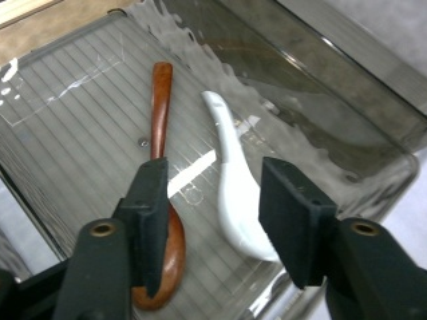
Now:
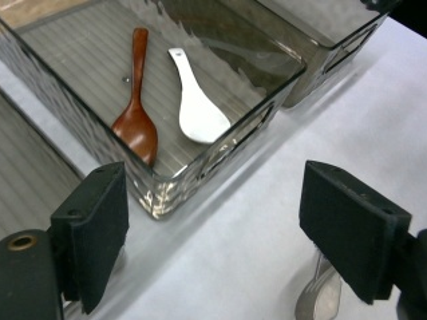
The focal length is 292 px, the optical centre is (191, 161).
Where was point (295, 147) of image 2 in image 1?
hidden
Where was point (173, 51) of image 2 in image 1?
[205, 98]
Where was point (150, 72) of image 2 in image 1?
[175, 130]
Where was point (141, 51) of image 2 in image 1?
[162, 101]
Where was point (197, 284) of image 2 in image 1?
out of view
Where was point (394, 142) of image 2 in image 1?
out of view
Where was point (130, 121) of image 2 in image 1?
hidden
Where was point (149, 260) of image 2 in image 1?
out of view
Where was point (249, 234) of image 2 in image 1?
out of view
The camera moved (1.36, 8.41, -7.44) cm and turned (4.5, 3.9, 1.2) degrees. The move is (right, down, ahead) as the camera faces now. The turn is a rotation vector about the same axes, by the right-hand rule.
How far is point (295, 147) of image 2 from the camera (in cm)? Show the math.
In image 1: hidden, so can't triangulate
Estimated depth: about 27.9 cm
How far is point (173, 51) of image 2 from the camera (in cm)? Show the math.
In image 1: (205, 98)
Lens distortion: small
With the camera's turn undone = (205, 98) rotated by (-4.5, -3.9, -1.2) degrees = (184, 122)
Shift in y = 122 - 51 = 71 px
Pixels from centre = 122 - 161 = -39 px
Depth = (focal length * move down - pixels from centre * move ahead) / shift = (292 * 8.41 - (-39) * (-7.44)) / 71 = (2455.72 - 290.16) / 71 = 2165.56 / 71 = 30.5 cm
